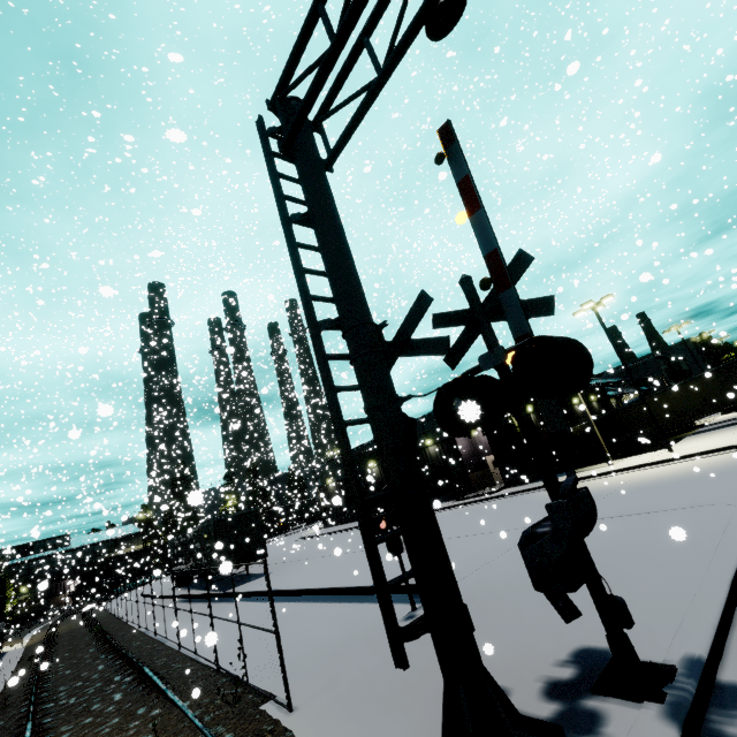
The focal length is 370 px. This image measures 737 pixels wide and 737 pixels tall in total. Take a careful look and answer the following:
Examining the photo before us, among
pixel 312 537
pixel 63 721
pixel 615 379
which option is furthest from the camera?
pixel 312 537

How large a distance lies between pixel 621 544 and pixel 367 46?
10.8 m

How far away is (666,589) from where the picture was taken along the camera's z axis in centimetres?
568

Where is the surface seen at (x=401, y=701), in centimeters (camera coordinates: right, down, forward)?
(43, 436, 482)

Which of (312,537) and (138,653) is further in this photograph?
(312,537)

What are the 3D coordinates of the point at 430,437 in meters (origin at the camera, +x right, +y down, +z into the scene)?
(5.84, 6.50, 34.94)

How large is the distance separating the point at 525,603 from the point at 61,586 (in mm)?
77379

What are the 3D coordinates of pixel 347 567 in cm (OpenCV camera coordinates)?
(-91, 849, 1575)

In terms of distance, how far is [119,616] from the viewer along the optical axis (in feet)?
73.5

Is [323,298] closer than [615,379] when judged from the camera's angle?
Yes

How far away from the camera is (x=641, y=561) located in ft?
23.0

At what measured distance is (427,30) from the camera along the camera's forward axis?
16.4 feet

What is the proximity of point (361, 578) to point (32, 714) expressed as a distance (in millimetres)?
8619

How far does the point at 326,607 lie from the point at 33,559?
224 feet

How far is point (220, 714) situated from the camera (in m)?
5.82

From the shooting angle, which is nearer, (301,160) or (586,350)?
(586,350)

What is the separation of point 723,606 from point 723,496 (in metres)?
7.98

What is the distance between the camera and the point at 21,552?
56969 mm

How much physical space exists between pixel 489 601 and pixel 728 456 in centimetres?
1623

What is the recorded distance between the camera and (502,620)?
6.32 m

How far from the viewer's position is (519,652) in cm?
516

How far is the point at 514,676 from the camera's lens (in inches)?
182

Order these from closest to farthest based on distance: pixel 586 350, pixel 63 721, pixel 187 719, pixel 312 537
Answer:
pixel 586 350
pixel 187 719
pixel 63 721
pixel 312 537
